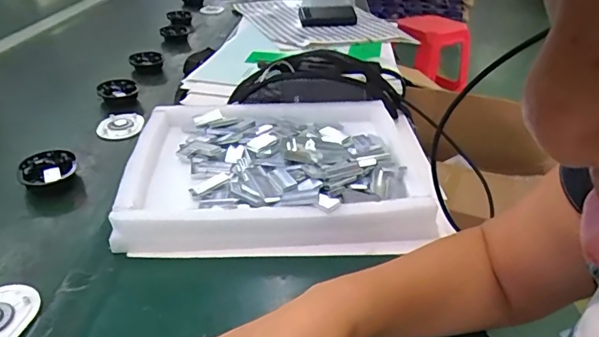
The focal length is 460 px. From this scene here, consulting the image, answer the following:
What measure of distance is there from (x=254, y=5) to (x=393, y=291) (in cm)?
126.5

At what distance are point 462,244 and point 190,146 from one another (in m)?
0.38

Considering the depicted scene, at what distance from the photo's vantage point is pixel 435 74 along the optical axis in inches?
89.90

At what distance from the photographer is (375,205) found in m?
0.50

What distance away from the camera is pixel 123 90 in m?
0.84

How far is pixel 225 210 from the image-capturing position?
50.2 cm

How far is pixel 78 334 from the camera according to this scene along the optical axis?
15.96 inches

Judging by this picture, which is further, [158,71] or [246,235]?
[158,71]

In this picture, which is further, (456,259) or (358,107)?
(358,107)

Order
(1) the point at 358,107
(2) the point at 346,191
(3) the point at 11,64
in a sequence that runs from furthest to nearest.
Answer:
1. (3) the point at 11,64
2. (1) the point at 358,107
3. (2) the point at 346,191

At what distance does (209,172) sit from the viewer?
0.59 metres

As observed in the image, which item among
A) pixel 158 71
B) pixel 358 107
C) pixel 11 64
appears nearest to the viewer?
pixel 358 107

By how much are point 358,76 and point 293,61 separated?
0.423ft

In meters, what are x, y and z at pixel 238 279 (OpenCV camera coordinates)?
(-0.063, 0.114, 0.471)

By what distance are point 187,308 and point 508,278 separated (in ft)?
0.95

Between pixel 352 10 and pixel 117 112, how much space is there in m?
0.77

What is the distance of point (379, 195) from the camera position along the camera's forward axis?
531 millimetres

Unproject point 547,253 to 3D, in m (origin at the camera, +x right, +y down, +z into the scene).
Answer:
(0.198, 0.068, 0.368)

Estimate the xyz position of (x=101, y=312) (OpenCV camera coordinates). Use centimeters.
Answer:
(-18.3, 13.4, 42.6)

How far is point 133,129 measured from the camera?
2.462 feet

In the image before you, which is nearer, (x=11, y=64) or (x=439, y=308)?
(x=439, y=308)

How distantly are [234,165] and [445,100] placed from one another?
1.16 meters

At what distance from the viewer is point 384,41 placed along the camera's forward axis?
1102 mm
